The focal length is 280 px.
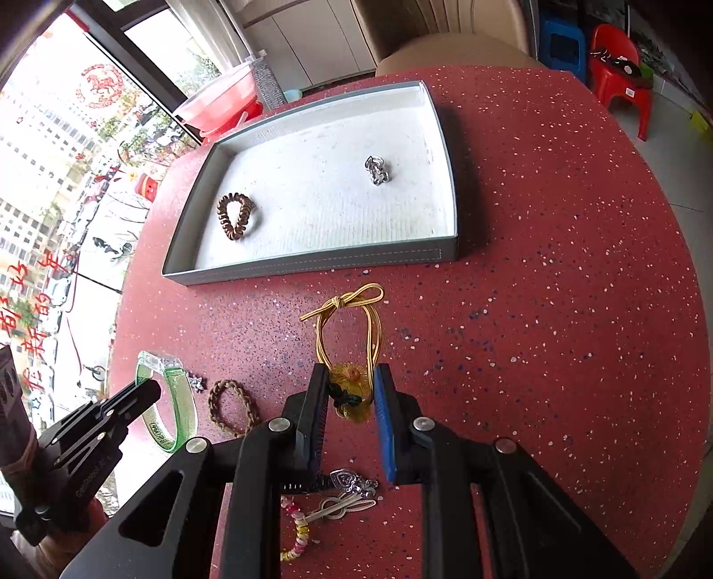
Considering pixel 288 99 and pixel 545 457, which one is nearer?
pixel 545 457

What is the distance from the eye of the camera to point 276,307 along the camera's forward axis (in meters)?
0.23

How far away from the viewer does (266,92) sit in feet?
3.48

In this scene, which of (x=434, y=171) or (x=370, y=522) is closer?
(x=370, y=522)

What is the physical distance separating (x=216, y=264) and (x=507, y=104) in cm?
37.9

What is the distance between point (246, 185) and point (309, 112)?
118 mm

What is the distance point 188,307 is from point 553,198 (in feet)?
1.23

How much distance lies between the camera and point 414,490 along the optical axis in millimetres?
148

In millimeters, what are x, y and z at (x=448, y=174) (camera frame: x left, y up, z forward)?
(-73, 95, 176)

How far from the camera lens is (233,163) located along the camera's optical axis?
0.32 metres

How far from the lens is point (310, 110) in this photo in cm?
26.5

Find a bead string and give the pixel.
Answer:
[301,530]

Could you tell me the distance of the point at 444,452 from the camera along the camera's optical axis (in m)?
0.06

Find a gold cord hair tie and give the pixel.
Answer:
(372, 321)

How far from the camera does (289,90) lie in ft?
3.94

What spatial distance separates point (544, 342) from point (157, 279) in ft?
1.41

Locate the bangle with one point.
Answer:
(178, 401)

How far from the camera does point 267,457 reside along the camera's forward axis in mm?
61

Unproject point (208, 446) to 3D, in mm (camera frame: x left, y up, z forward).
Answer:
(41, -41, 64)

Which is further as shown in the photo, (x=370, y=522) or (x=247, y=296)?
(x=247, y=296)
